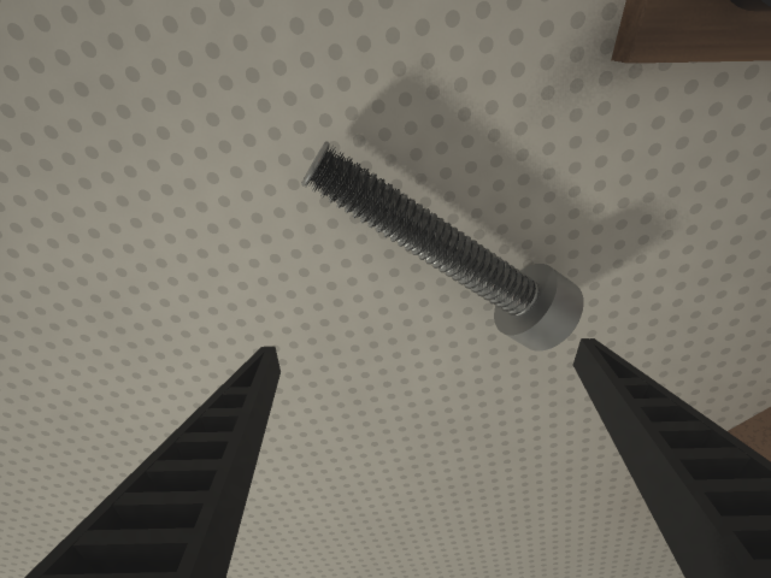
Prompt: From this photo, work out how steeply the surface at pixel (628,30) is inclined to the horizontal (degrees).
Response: 90

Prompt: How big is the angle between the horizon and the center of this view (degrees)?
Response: 56

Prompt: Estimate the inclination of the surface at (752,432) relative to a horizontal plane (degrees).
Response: 90

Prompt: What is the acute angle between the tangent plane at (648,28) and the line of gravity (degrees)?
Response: 90

